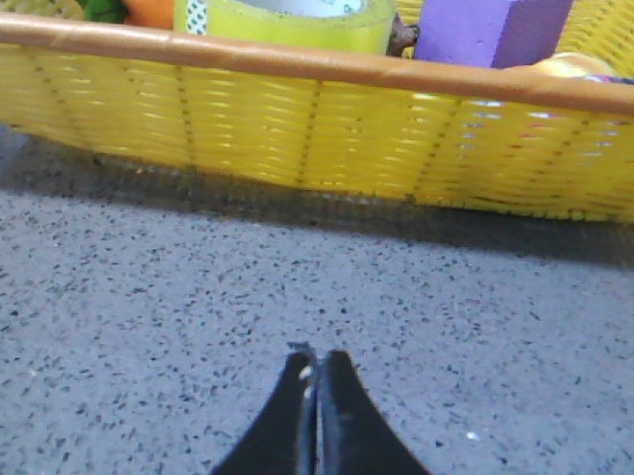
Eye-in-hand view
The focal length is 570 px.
### Which is further into the scene, the surface at (213, 34) or the grey table located at (118, 320)?
(a) the grey table located at (118, 320) (b) the surface at (213, 34)
b

### Under 11 cm from the camera, the yellow basket located at (326, 123)?
(a) No (b) Yes
a

### Judging by depth only, is the surface at (74, 415) nearer to the viewer than the surface at (373, 337)?
(a) No (b) Yes
b

### How much distance separates the camera from the surface at (502, 445)?
(a) 24.5 cm (b) 16.3 cm
b

### which is nearer, the surface at (458, 402) or the surface at (518, 205)
(a) the surface at (518, 205) (b) the surface at (458, 402)
b

### Estimate depth: the surface at (611, 430).
(a) 10.0 cm (b) 17.2 cm (c) 3.4 cm (d) 5.8 cm
b

